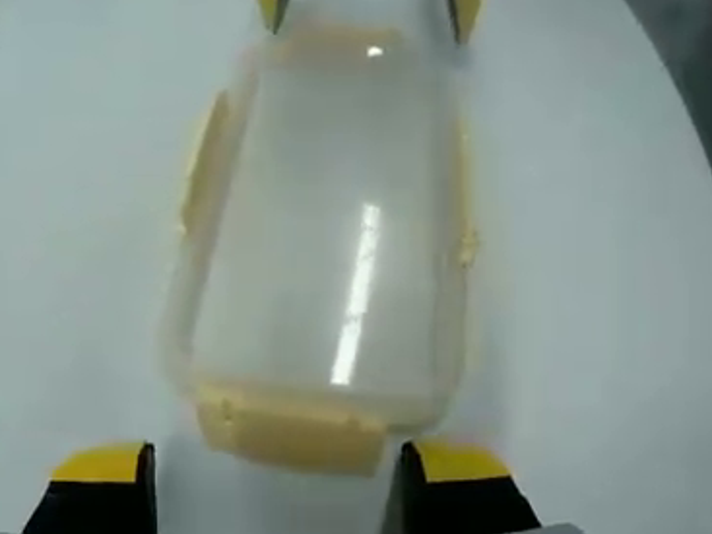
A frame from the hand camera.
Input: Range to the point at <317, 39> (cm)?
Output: about 20.1 cm
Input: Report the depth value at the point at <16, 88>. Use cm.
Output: about 20.0 cm
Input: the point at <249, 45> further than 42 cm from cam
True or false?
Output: false
